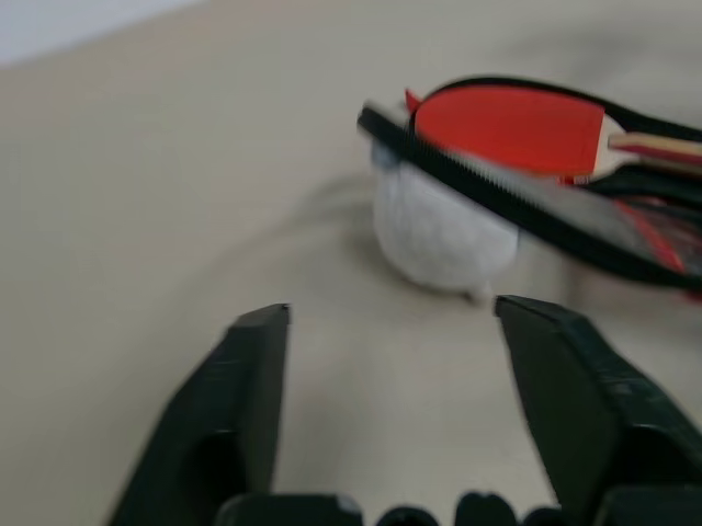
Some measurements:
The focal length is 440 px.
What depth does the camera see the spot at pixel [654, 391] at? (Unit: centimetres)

Approx. 6.3 centimetres.

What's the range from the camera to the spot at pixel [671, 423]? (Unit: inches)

Approx. 2.4 inches.

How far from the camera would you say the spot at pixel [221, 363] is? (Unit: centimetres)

Approx. 7.0 centimetres.

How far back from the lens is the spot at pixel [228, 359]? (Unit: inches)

Approx. 2.8 inches.

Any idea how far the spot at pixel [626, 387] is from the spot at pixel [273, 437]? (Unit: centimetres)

Approx. 5.8 centimetres.

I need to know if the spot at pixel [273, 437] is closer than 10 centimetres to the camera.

Yes.

